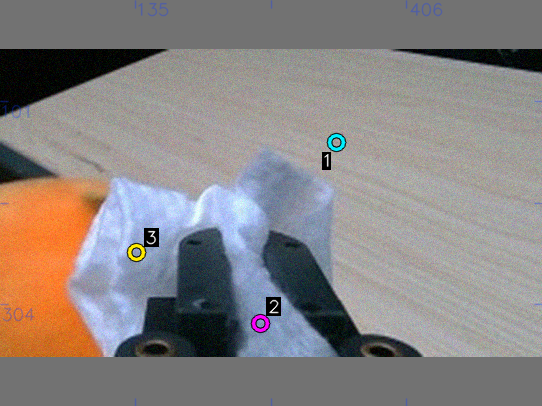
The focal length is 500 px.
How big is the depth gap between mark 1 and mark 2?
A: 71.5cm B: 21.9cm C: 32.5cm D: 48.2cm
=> C
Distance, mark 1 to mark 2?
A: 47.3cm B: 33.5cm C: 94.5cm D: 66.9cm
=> B
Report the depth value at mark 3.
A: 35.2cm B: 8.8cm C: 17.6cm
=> B
